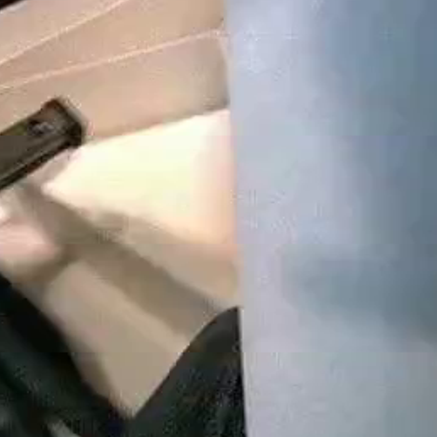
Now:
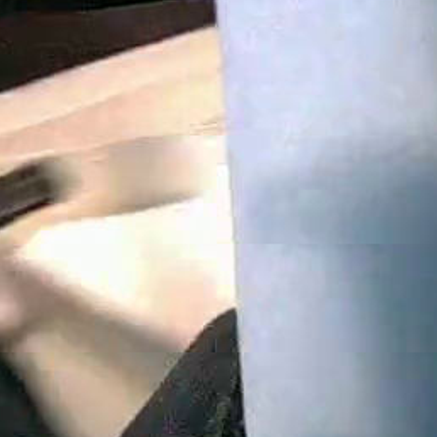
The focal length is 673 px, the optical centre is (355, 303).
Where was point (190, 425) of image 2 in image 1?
on the gripper
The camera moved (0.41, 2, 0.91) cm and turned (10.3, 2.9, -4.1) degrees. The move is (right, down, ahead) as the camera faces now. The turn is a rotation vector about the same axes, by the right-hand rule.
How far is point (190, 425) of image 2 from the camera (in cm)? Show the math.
Same point in image 1: it moves with the camera, so can't triangulate
Estimated depth ≈ 7.2 cm
